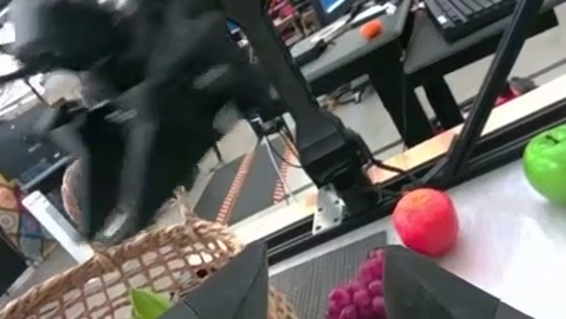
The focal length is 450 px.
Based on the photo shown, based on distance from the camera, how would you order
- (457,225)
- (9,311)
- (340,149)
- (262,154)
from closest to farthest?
(9,311), (457,225), (340,149), (262,154)

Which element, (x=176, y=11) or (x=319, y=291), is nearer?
(x=176, y=11)

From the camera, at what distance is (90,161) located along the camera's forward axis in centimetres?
28.9

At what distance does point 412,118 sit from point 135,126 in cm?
88.3

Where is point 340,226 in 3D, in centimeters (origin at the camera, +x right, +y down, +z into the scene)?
(8.6, 10.0, 66.2)

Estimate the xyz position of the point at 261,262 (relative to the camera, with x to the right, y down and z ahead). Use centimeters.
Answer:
(-0.4, 2.2, 9.3)

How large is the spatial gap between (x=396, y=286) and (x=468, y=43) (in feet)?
2.97

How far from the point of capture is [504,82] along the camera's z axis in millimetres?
557

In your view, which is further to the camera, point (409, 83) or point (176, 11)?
point (409, 83)

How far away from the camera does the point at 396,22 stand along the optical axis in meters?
1.01

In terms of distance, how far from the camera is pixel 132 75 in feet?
0.89

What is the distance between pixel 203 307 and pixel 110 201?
24.1 centimetres

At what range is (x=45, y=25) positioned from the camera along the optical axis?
0.23 metres

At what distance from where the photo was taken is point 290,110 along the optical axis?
618 mm

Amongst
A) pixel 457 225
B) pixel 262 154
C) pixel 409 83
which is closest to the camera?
pixel 457 225

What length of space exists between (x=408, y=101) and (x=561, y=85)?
0.36 meters

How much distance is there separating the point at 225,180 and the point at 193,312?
12.917ft

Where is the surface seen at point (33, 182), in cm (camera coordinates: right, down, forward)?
(-205.5, 19.1, 369.4)

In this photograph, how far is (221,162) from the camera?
4388 millimetres

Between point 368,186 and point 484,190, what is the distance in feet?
0.53

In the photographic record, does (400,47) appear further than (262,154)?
No

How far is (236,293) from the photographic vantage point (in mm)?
76

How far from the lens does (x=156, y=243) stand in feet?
1.65
